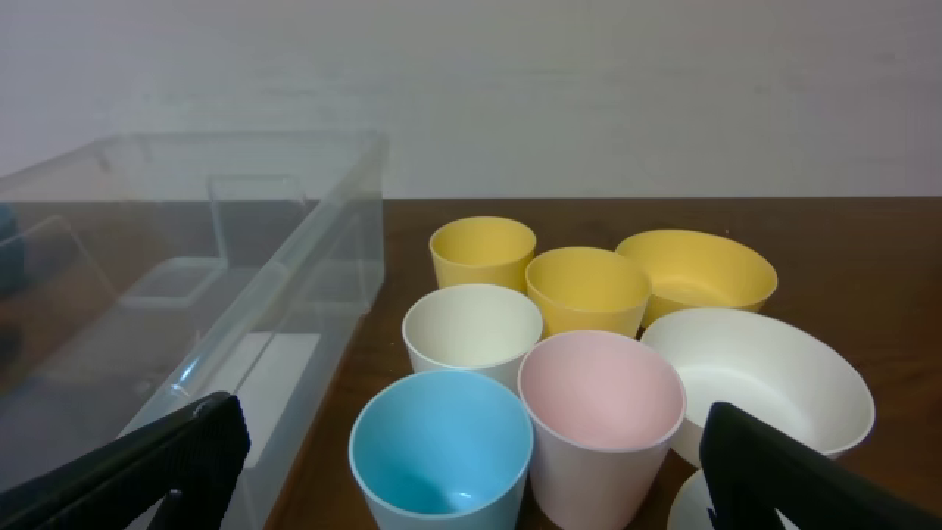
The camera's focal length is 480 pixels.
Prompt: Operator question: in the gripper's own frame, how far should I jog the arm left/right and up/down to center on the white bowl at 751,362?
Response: 7.6 inches right / 4.9 inches down

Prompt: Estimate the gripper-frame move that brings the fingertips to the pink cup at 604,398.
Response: 2.9 inches right / 4.1 inches down / 5.3 inches forward

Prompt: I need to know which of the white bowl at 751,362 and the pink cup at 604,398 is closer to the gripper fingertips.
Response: the pink cup

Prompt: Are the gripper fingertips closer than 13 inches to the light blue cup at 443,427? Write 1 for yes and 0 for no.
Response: 1

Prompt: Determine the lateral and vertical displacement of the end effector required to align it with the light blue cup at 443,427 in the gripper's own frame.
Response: 0.5 inches left / 4.2 inches down

